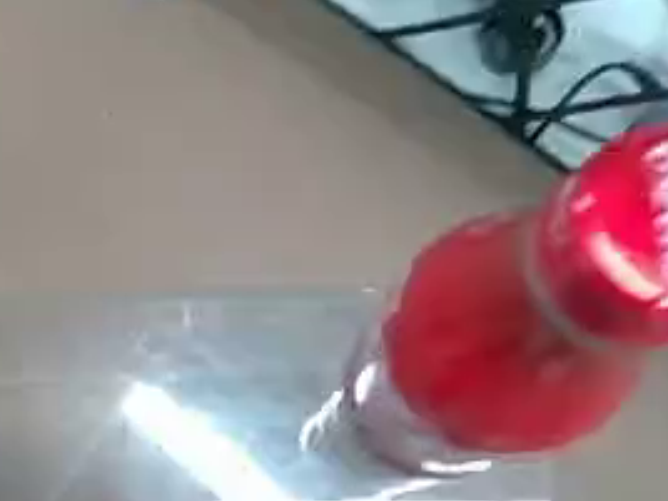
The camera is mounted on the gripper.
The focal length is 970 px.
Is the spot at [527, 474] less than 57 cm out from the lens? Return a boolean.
True
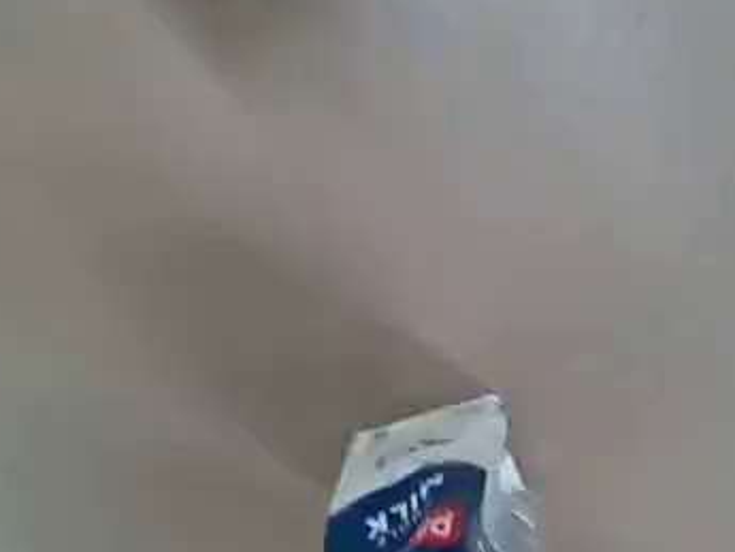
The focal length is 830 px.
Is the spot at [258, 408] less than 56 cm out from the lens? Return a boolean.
True
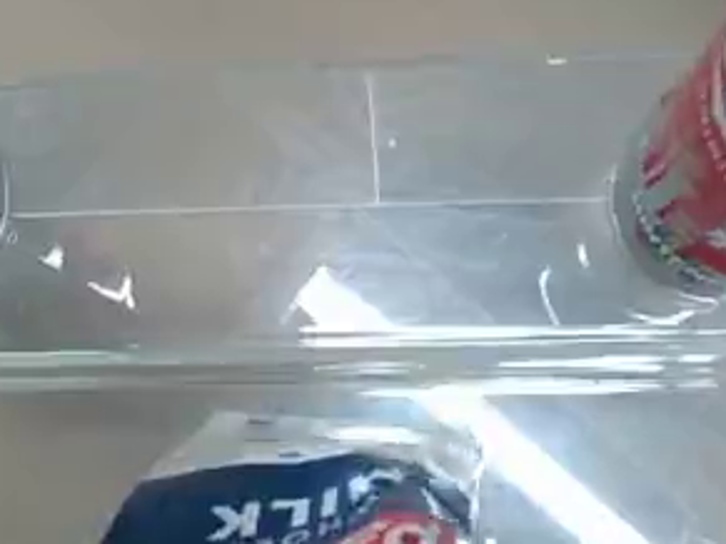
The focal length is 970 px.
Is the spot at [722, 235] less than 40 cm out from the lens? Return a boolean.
True
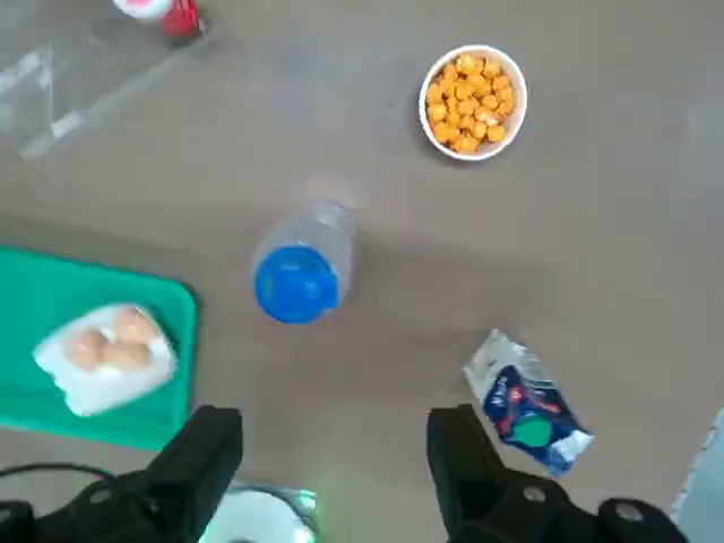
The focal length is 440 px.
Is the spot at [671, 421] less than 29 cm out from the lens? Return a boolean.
False
